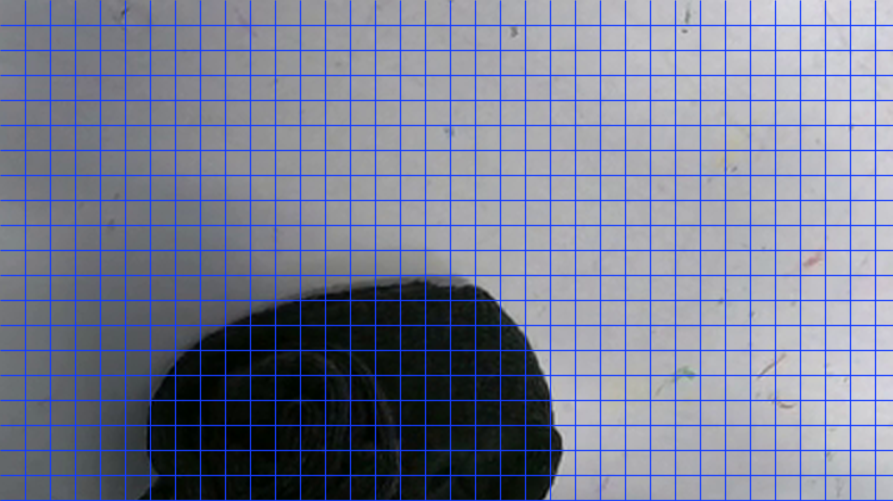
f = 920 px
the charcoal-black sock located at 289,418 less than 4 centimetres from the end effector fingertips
Yes.

